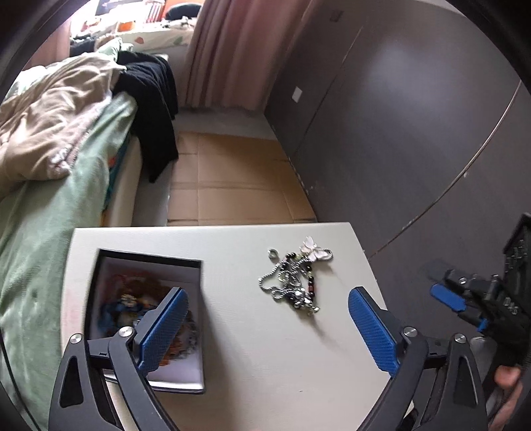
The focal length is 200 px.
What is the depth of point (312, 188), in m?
1.016
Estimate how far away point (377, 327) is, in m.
0.072
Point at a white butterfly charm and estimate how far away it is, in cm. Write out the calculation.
Location: (316, 253)
Endpoints: (303, 243), (325, 259)
Apparent span = √((325 − 303)² + (259 − 243)²) = 27 px
Actual span ≈ 4.0 cm
Depth = focal length × actual span / apparent span = 200 × 4.0 / 27 = 29.6 cm
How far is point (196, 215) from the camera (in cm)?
79.6
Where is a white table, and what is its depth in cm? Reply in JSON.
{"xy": [265, 347], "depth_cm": 19.6}
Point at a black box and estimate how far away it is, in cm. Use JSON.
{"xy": [182, 378], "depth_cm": 14.7}
